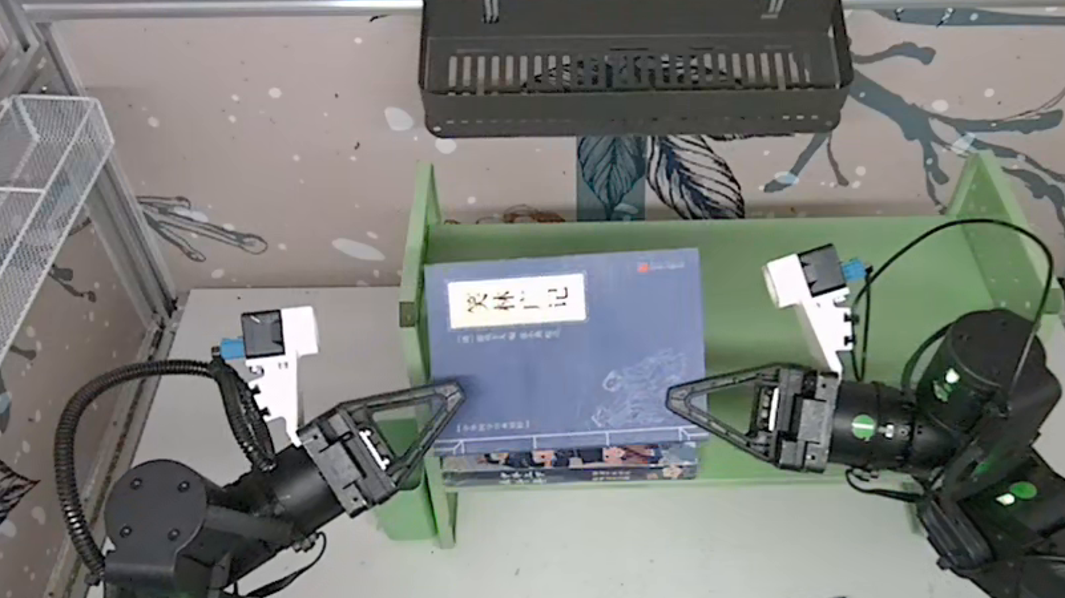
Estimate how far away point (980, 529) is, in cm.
58.4
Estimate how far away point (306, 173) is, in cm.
112.2
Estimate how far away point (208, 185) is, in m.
1.139
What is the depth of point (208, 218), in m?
1.184
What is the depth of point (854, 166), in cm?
114.2
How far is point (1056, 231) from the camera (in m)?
1.206
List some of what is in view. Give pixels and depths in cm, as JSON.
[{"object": "black hanging basket", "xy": [481, 72], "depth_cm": 94.8}]
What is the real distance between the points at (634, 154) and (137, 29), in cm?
54.8
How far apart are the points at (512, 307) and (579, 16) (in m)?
0.424
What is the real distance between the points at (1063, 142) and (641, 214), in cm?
48.5
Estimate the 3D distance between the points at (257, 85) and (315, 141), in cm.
8.6
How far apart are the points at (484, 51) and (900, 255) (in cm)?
50.6
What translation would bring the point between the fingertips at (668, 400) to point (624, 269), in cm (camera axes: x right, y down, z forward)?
-3.0, -8.8, -0.6
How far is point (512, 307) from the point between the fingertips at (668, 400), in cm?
12.2
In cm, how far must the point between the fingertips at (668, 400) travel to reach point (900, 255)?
17.7
